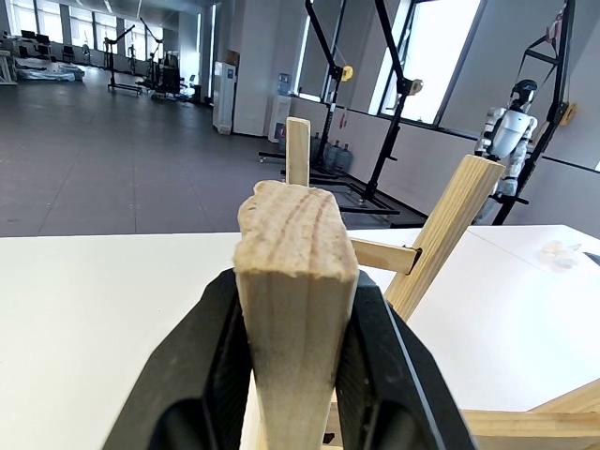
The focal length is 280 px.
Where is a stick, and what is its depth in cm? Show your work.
Pixel: (294, 260)
Opposite edges: (244, 321), (350, 306)
Size in the image = √((350 - 244)² + (321 - 306)²) = 107 px
Real size ≈ 2.5 cm
Distance from the camera = focal length · real size / size in the image = 280 · 2.5 / 107 = 6.5 cm
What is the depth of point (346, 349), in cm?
7.0
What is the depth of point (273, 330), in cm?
6.7
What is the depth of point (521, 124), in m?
1.788
